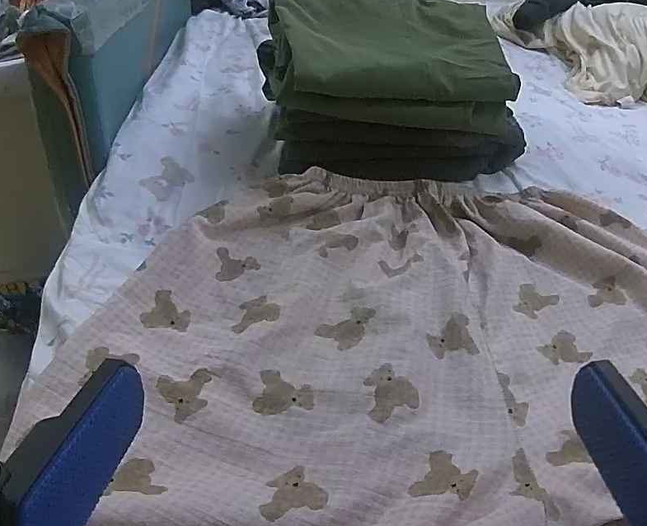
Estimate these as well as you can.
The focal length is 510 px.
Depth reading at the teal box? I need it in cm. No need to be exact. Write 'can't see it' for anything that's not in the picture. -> Approximately 48 centimeters.
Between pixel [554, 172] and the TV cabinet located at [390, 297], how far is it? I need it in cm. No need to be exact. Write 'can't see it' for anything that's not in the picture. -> can't see it
